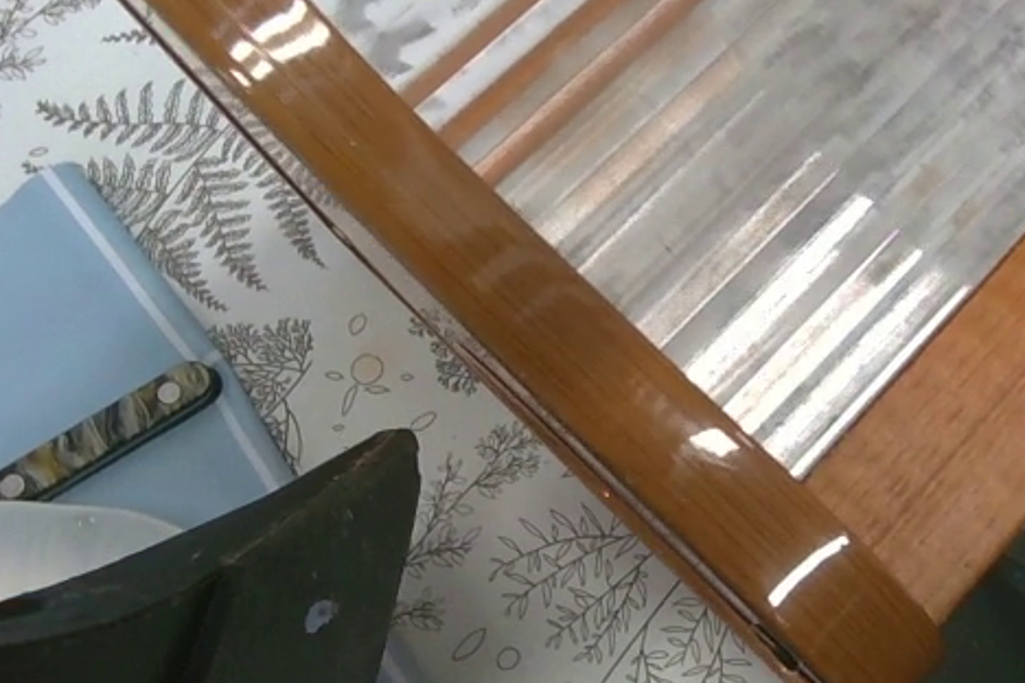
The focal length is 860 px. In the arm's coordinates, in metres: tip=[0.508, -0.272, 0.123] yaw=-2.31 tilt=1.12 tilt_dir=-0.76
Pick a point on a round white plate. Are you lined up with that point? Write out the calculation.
Round white plate: pixel (14, 550)
Going straight down, the gripper lands at: (629, 455)
Error right in the image: about -0.139 m
Error up in the image: about -0.017 m
Image right, in the arm's axes = (cos(yaw), sin(yaw)) = (cos(-2.31), sin(-2.31)) = (-0.674, -0.739)
Image up, in the arm's axes = (-sin(yaw), cos(yaw)) = (0.739, -0.674)
Move = error right * image right + error up * image up = -0.139 * (-0.674, -0.739) + (-0.017) * (0.739, -0.674) = (0.081, 0.114) m
New position = tip + move = (0.508, -0.272) + (0.081, 0.114) = (0.589, -0.158) m
Distance to move = sqrt(0.081^2 + 0.114^2) = 0.140 m
Lined up (within 0.02 m)? 0.140 >= 0.02, so no
